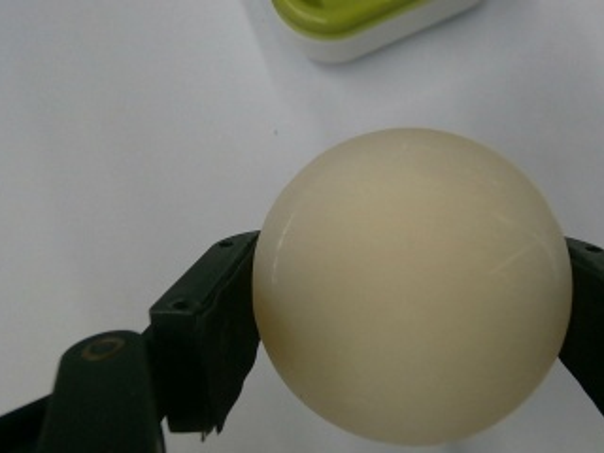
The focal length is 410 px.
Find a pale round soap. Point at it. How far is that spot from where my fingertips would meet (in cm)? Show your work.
Where the fingertips would meet: pixel (394, 250), depth: about 11.2 cm
Pale round soap: pixel (414, 265), depth: about 7.4 cm
Forward = object depth - fingertip depth = 7.4 - 11.2 = -3.8 cm
Right of the fingertips: about 0.1 cm
Down from the fingertips: about 0.0 cm
Distance = sqrt(forward^2 + right^2 + down^2) = sqrt((-3.8)^2 + 0.1^2 + 0.0^2) = 3.8 cm
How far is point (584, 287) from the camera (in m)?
0.081
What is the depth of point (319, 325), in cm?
7.7
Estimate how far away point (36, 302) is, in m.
0.180
